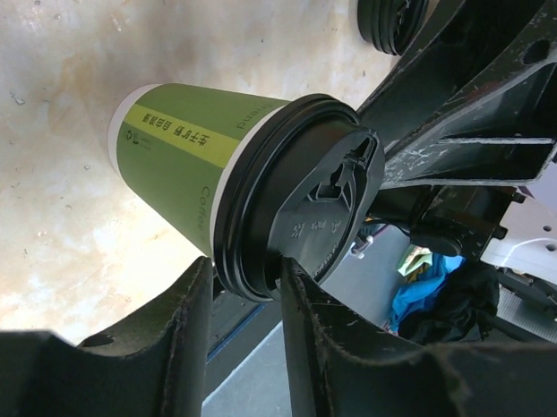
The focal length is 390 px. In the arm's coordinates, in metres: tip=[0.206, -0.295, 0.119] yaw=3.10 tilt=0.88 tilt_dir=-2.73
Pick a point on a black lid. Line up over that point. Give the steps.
Black lid: pixel (306, 179)
Where the gripper would land: (189, 232)
Gap right in the image ≈ 0.012 m
Gap up in the image ≈ 0.037 m
Image right, in the arm's axes = (cos(yaw), sin(yaw)) = (cos(3.10), sin(3.10)) = (-0.999, 0.042)
Image up, in the arm's axes = (-sin(yaw), cos(yaw)) = (-0.042, -0.999)
Move = gap right × image right + gap up × image up = 0.012 × (-0.999, 0.042) + 0.037 × (-0.042, -0.999) = (-0.014, -0.036) m
New position = tip + move = (0.206, -0.295) + (-0.014, -0.036) = (0.192, -0.331) m
Distance to move = √((-0.014)² + (-0.036)²) = 0.039 m
Lined up already (within 0.02 m)? 0.039 ≥ 0.02, so no
